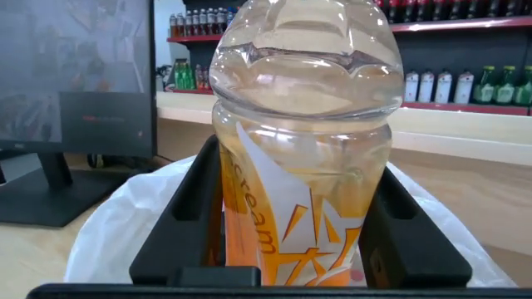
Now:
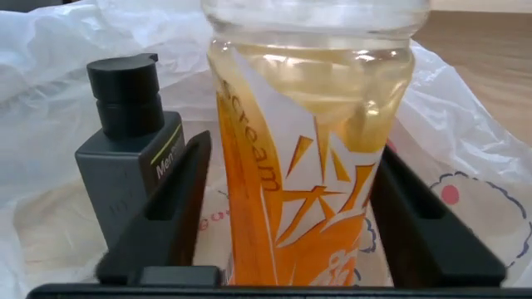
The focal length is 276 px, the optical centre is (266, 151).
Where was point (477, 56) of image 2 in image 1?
[495, 173]
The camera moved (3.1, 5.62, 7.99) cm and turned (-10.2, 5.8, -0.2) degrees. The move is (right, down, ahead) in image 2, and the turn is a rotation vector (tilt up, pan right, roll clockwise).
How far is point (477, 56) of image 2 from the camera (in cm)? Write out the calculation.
Same point in image 1: (495, 173)
Lens distortion: small
With the camera's turn undone = (495, 173) rotated by (10.2, -5.8, 0.2) degrees = (452, 125)
Parallax in y = 125 - 56 = 69 px
Pixels from centre = 125 - 151 = -26 px
Depth = (focal length * move down - pixels from centre * move ahead) / parallax = (276 * 5.62 - (-26) * 7.99) / 69 = (1551.12 - (-207.74)) / 69 = 1758.86 / 69 = 25.5 cm
